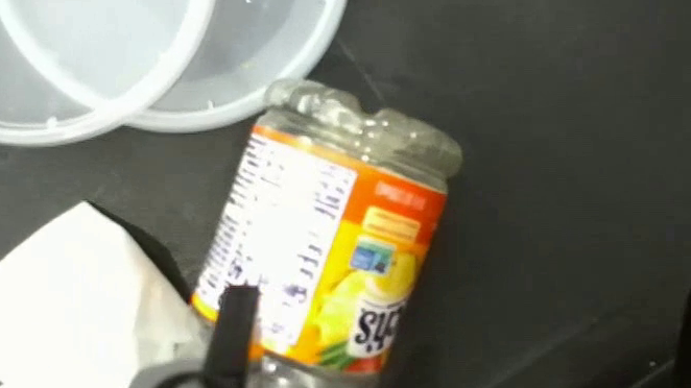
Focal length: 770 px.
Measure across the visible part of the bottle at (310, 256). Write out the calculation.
Real span ≈ 5.8 cm
Endpoints: (220, 222), (409, 294)
Apparent span = √((409 − 220)² + (294 − 222)²) = 202 px
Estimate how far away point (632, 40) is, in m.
0.268
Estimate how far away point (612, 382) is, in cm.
28.6
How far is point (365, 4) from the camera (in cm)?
26.1
